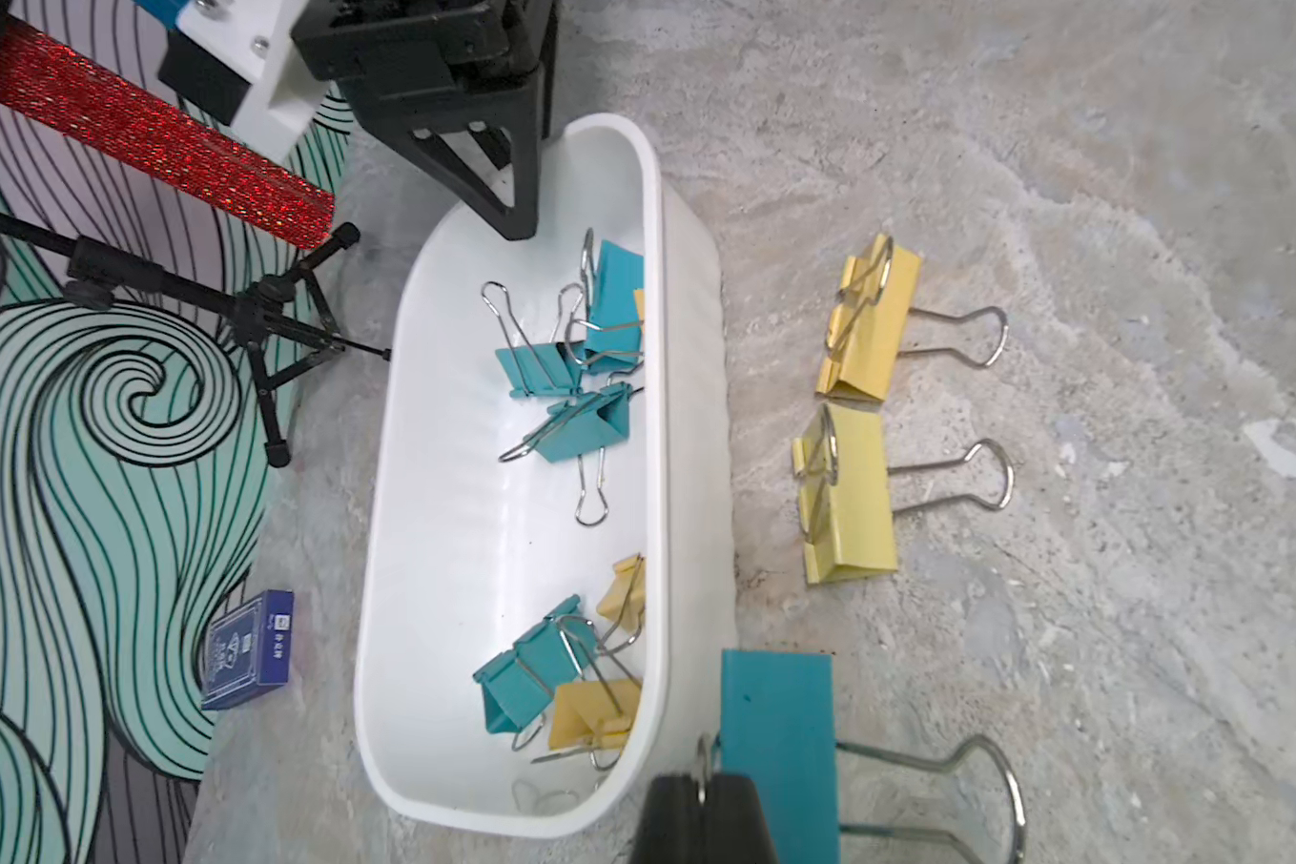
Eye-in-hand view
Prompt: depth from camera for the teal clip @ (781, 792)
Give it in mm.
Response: 120mm

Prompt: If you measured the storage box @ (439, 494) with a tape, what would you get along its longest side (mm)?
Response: 240mm

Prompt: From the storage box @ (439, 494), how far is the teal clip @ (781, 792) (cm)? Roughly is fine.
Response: 24cm

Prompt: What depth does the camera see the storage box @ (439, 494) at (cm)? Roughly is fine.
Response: 31cm

